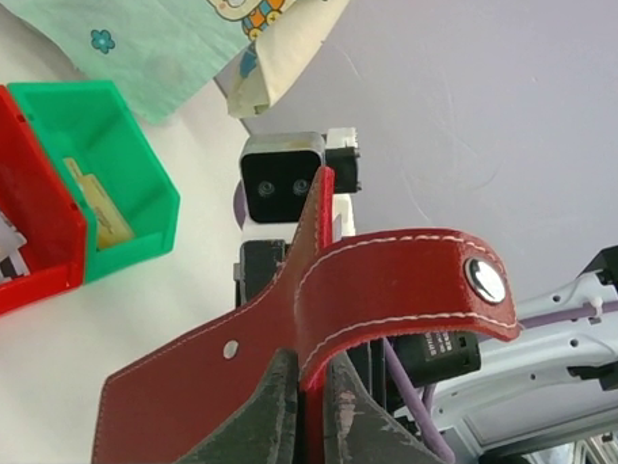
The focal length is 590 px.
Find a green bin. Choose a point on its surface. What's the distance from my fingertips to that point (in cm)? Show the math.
Where the fingertips would meet: pixel (312, 355), depth ≈ 14.9 cm
Green bin: pixel (76, 111), depth ≈ 58.3 cm
Forward = object depth − fingertip depth = 58.3 − 14.9 = 43.4 cm
Right of the fingertips ≈ -24.2 cm
Down from the fingertips ≈ -18.9 cm
Straight-line distance = √(forward² + right² + down²) = √(43.4² + (-24.2)² + (-18.9)²) = 53.2 cm
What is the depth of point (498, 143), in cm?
80.8
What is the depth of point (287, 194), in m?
0.295
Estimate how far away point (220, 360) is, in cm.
17.2
